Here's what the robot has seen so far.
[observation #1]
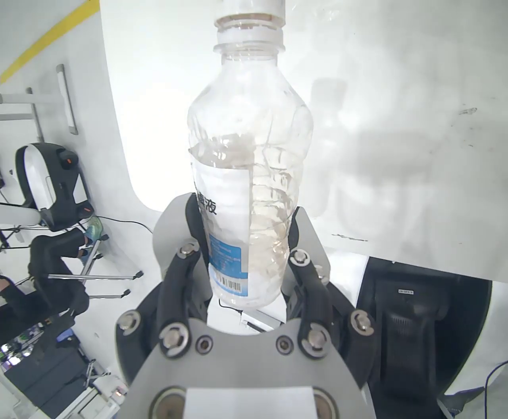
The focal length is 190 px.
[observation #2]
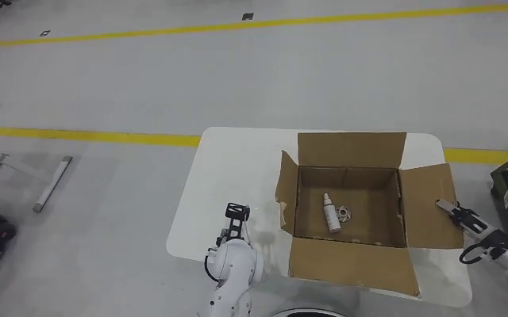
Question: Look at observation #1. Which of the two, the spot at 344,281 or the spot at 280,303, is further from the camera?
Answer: the spot at 280,303

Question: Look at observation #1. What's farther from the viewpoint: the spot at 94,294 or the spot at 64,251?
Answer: the spot at 94,294

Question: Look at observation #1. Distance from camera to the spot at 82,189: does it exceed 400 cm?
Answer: no

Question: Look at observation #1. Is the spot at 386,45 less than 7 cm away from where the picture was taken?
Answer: no

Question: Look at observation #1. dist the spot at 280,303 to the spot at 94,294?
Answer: 244.8 cm

